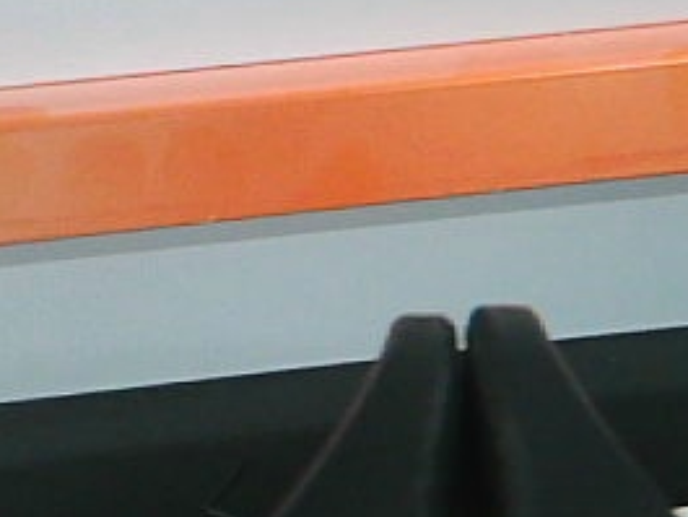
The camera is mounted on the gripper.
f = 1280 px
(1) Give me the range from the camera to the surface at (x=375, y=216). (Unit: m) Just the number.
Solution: 0.252
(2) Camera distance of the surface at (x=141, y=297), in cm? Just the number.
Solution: 26.4
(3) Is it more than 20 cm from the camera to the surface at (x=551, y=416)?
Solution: Nope
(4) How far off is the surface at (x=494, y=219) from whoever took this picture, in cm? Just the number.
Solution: 25.1
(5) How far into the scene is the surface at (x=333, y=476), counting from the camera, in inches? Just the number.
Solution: 3.5
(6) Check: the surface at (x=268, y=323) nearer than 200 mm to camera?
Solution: Nope
